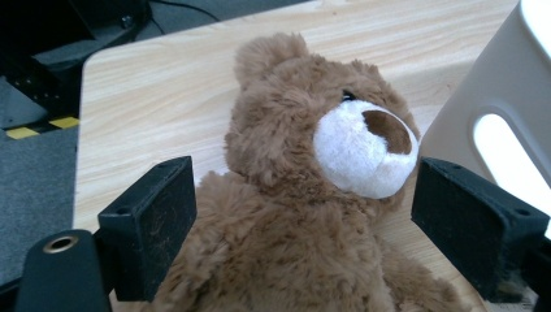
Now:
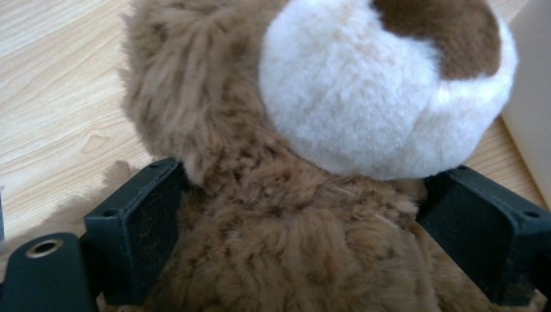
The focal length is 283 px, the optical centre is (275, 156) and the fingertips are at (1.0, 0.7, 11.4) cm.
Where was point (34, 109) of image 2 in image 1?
[111, 140]
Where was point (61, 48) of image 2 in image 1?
[138, 101]
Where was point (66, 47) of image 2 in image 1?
[142, 100]
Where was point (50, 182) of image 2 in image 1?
[116, 192]
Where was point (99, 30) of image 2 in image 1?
[167, 92]
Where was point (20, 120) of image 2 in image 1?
[99, 146]
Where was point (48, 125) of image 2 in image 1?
[120, 152]
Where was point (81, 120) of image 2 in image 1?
[146, 151]
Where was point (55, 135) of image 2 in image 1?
[124, 159]
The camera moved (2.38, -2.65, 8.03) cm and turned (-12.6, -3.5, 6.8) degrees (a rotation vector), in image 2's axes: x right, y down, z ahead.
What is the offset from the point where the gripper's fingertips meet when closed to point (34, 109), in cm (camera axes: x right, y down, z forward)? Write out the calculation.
Same point in image 1: (111, 140)
Lens distortion: small
Without the rotation = (111, 140) rotated by (12.6, 3.5, -6.8) degrees = (125, 96)
Disparity in x = 125 - 34 = 91 px
Pixels from centre = 125 - 275 = -150 px
Depth = (focal length * move right - pixels from centre * move ahead) / disparity = (283 * 2.38 - (-150) * 8.03) / 91 = (673.54 - (-1204.5)) / 91 = 1878.04 / 91 = 20.6 cm
Right of the camera ~ -17.8 cm
Down from the camera ~ -3.4 cm
Offset = (right, down, depth) - fingertips = (-17.8, -3.4, 20.6) - (1.0, 0.7, 11.4) = (-18.8, -4.1, 9.2) cm
Would closing now pinch that exact spot? no
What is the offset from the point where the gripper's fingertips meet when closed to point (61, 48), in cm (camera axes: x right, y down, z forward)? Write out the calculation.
Same point in image 1: (138, 101)
Lens distortion: small
Without the rotation = (138, 101) rotated by (12.6, 3.5, -6.8) degrees = (142, 52)
Disparity in x = 142 - 61 = 81 px
Pixels from centre = 142 - 275 = -133 px
Depth = (focal length * move right - pixels from centre * move ahead) / disparity = (283 * 2.38 - (-133) * 8.03) / 81 = (673.54 - (-1067.99)) / 81 = 1741.53 / 81 = 21.5 cm
Right of the camera ~ -16.4 cm
Down from the camera ~ -8.3 cm
Offset = (right, down, depth) - fingertips = (-16.4, -8.3, 21.5) - (1.0, 0.7, 11.4) = (-17.4, -9.0, 10.1) cm
Would closing now pinch that exact spot? no
